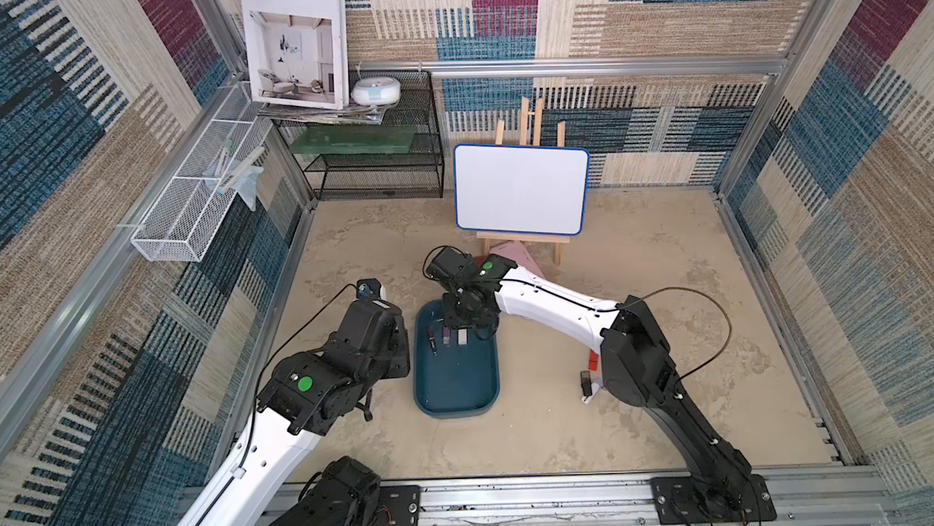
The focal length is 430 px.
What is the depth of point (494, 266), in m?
0.682
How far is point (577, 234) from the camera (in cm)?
102.0
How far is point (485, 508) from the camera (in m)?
0.766
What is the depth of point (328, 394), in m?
0.458
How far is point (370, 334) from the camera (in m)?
0.525
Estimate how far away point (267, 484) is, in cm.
43.2
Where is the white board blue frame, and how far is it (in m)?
(552, 198), 0.975 m
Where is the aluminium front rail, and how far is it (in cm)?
(507, 522), 74.0 cm
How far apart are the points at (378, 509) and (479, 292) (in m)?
0.427
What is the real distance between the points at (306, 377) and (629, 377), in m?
0.379
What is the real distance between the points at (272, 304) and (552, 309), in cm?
78.7
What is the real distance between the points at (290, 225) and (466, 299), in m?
0.731
